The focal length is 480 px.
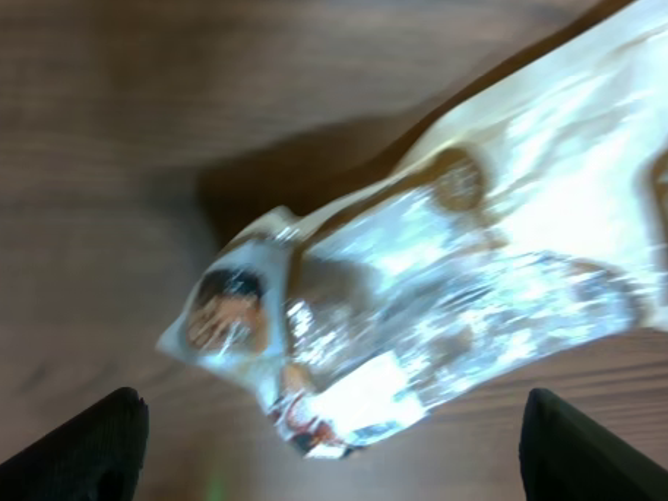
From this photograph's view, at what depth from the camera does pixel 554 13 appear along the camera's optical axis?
0.142 metres

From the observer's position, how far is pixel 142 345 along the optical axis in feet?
0.701

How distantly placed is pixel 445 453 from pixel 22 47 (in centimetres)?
27.9

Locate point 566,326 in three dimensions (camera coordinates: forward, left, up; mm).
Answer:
(186, -91, -30)

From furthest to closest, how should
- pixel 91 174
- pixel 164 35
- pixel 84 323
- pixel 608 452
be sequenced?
pixel 84 323 → pixel 91 174 → pixel 164 35 → pixel 608 452

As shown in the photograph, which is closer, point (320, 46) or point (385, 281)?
point (320, 46)

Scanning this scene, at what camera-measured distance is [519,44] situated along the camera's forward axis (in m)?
0.146

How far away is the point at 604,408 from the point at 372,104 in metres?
0.221

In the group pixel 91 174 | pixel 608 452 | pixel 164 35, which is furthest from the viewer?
pixel 91 174

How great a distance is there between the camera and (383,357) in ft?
0.614

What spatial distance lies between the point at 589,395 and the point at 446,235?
0.157 meters

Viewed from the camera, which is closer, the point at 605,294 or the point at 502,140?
the point at 502,140

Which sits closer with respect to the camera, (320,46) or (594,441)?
(594,441)

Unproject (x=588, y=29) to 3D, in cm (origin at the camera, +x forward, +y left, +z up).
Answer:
(14.5, -7.8, 6.8)

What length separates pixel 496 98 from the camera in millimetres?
145

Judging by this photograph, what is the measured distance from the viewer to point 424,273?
6.79 inches

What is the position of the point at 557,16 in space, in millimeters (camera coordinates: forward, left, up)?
(142, -67, 70)

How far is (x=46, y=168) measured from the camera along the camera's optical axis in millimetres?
161

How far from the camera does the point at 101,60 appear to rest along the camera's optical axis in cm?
14.2

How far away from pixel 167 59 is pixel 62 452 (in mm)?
115

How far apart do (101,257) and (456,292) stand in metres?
0.138

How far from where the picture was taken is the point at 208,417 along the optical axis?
0.812 feet

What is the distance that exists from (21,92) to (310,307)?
11.6cm
